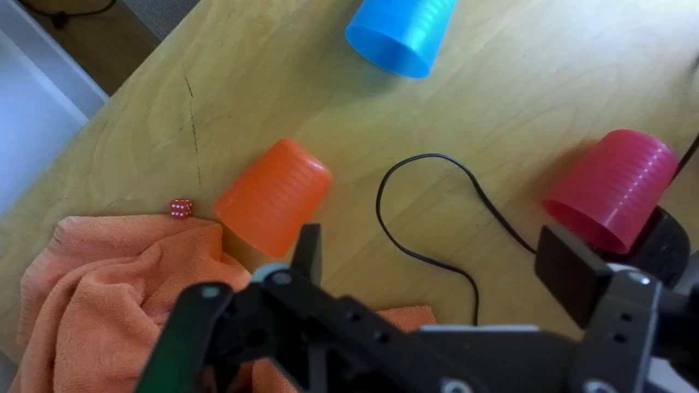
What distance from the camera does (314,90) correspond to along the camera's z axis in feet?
1.207

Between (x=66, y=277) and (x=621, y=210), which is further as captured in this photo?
(x=66, y=277)

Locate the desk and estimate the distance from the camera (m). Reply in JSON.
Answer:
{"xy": [502, 109], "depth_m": 0.366}

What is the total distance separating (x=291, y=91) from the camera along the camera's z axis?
0.369 metres

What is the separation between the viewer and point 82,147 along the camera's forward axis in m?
0.382

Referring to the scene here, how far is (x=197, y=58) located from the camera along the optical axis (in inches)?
14.46

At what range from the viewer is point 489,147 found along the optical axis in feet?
1.217

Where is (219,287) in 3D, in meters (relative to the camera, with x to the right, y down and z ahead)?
(-0.036, 0.025, 0.110)

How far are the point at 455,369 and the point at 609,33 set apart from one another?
0.390m

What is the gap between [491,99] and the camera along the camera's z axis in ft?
1.196

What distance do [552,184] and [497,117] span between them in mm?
83

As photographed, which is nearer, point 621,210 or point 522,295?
point 621,210

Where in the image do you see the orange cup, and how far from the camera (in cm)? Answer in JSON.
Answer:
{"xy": [275, 197], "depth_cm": 31.8}

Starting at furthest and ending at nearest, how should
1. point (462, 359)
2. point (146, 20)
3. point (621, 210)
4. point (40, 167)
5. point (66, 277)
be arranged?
point (146, 20) → point (40, 167) → point (66, 277) → point (621, 210) → point (462, 359)

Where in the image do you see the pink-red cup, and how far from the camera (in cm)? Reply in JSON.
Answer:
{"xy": [617, 185], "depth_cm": 30.4}

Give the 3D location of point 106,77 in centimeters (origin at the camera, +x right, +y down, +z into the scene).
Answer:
(-70.1, -34.5, 114.3)

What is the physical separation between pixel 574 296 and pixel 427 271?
0.260m

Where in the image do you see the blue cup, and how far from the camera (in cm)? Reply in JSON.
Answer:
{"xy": [407, 36], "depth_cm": 28.8}

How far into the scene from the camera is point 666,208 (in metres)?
0.372

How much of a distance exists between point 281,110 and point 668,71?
0.347 metres

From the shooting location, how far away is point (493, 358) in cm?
8.7
